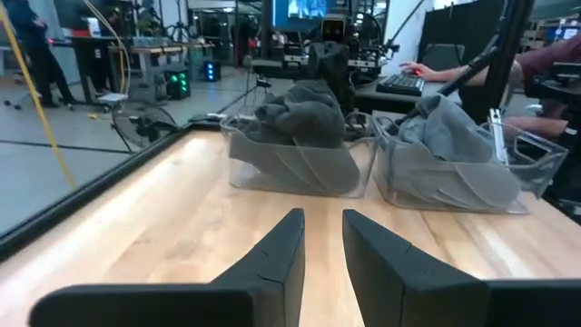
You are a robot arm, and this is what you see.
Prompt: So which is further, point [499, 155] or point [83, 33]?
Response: point [83, 33]

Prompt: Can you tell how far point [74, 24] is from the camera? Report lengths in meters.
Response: 3.58

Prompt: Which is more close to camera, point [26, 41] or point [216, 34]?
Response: point [26, 41]

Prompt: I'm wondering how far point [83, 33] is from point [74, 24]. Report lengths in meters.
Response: 0.11

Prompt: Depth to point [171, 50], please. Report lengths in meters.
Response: 4.68

